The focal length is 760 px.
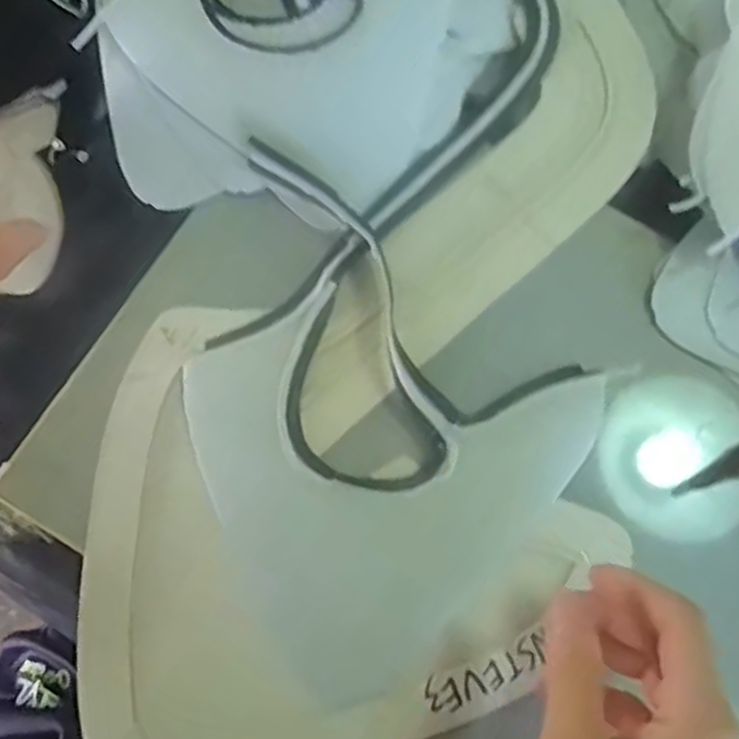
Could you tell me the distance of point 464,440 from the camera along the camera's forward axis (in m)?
0.359

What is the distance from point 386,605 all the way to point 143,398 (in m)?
0.151

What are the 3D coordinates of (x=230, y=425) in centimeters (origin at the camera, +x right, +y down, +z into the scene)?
(-6.6, 2.7, 36.1)

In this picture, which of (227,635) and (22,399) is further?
(22,399)

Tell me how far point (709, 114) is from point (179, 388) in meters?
0.302

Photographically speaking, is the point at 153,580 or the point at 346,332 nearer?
the point at 153,580

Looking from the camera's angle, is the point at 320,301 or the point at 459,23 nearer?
the point at 320,301

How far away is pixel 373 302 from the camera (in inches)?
14.95

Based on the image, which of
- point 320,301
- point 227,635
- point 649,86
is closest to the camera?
point 227,635

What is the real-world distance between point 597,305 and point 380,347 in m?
0.114

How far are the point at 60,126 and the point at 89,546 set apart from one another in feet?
0.777

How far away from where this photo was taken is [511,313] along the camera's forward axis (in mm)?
385

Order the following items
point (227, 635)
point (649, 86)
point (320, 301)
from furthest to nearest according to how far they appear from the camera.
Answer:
1. point (649, 86)
2. point (320, 301)
3. point (227, 635)

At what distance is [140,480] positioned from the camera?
1.162 ft

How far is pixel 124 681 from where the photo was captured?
1.089 ft

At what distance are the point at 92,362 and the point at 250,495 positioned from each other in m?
0.104

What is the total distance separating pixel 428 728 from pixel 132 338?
22.8 cm

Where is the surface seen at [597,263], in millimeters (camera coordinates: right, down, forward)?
(118, -55, 391)

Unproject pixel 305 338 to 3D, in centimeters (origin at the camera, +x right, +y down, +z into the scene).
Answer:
(-3.1, -1.5, 37.3)

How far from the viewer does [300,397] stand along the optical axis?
0.368m

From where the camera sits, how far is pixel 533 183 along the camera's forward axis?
0.403m

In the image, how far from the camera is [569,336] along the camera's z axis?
38.3 centimetres

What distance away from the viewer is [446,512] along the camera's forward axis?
35.2 cm
